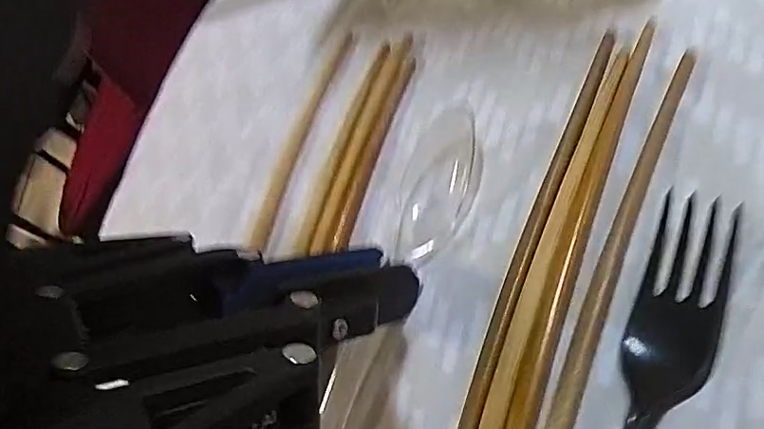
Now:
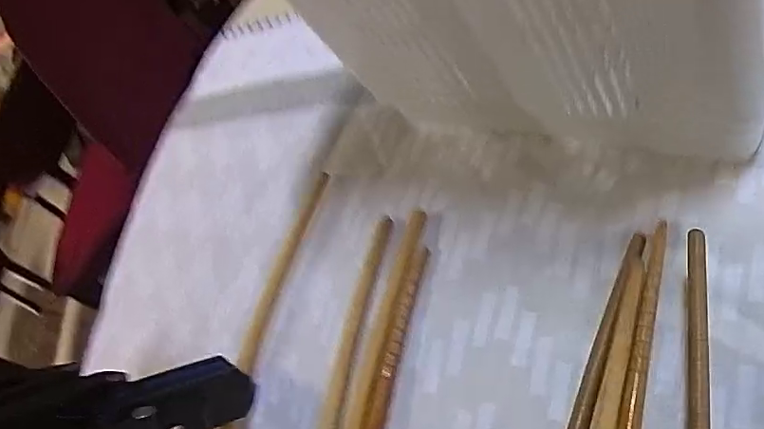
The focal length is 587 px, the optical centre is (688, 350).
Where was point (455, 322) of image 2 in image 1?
[434, 105]
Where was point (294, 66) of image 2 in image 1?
out of view
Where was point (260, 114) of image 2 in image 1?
out of view
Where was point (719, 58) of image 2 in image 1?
out of view
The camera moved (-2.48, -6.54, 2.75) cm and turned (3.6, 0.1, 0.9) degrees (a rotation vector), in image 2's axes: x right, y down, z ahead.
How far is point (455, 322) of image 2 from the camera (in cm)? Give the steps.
Same point in image 1: (434, 105)
Lens distortion: too large to triangulate
Depth by eye ≈ 15.7 cm
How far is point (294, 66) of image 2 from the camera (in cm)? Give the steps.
Same point in image 1: out of view, so can't triangulate
Depth by eye ≈ 21.0 cm
